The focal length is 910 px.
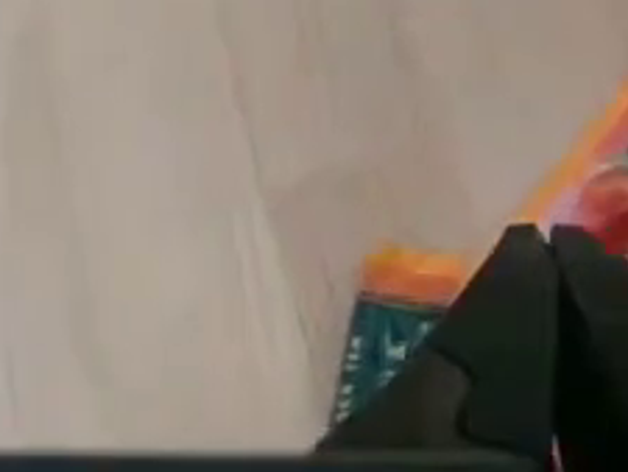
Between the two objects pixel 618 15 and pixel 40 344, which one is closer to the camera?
pixel 618 15

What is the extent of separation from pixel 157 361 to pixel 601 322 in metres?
0.16

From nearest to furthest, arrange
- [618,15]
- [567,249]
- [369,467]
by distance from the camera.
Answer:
[369,467], [567,249], [618,15]

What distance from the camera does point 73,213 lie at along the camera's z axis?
0.774ft

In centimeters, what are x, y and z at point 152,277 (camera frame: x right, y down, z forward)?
(-3.7, 0.9, 22.7)

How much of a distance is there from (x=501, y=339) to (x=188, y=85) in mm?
172

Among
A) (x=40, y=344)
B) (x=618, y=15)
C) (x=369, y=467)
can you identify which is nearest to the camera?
(x=369, y=467)

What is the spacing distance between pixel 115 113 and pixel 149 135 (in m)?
0.01

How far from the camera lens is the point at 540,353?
0.07 metres

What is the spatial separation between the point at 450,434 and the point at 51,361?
0.596 ft

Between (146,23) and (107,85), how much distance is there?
0.061ft

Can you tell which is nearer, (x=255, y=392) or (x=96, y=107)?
(x=255, y=392)

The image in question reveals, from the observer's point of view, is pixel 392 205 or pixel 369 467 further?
pixel 392 205

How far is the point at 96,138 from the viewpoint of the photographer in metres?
0.24

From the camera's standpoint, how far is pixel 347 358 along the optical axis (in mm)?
209

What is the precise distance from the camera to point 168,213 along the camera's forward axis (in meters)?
0.23

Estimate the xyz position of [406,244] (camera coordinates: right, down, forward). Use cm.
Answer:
(2.2, 0.2, 21.3)

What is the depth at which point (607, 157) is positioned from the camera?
20.2cm

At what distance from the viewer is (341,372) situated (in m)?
0.21

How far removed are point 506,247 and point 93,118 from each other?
0.16 meters

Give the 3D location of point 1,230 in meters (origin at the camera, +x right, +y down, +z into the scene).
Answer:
(-0.075, -0.002, 0.240)

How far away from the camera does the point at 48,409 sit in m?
0.23

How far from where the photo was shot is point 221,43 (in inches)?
9.25
